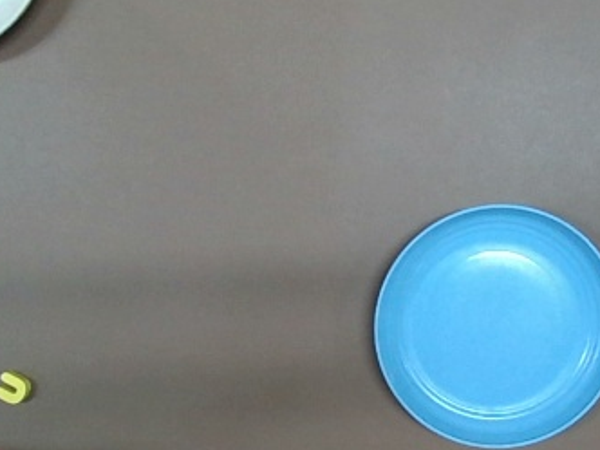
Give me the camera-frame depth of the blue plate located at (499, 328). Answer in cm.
54.9 cm from the camera.

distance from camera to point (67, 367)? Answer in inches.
I'd say 24.2 in.

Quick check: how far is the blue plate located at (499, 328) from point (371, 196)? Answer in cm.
Just about 14.9 cm.

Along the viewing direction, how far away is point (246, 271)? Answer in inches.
I'd say 23.0 in.

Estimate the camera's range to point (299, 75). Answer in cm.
Depth: 56.9 cm.

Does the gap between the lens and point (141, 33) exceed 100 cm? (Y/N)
N

